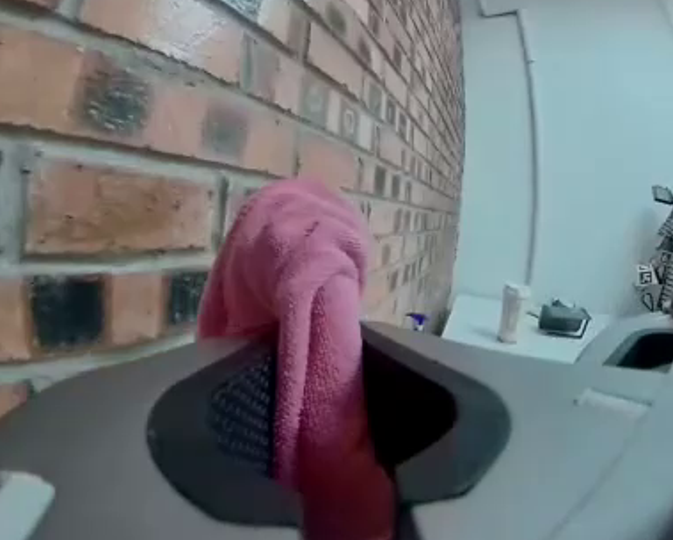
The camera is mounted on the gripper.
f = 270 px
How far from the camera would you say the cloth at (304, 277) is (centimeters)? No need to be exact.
10 centimeters, roughly.

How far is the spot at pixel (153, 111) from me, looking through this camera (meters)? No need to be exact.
About 0.11 meters.

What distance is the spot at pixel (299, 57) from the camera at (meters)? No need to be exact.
Roughly 0.19 meters from the viewpoint.

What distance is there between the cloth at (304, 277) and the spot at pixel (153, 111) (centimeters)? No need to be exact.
Around 13 centimeters.

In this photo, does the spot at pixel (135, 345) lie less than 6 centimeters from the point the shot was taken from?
no

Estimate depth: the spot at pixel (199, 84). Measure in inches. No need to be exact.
Around 5 inches.

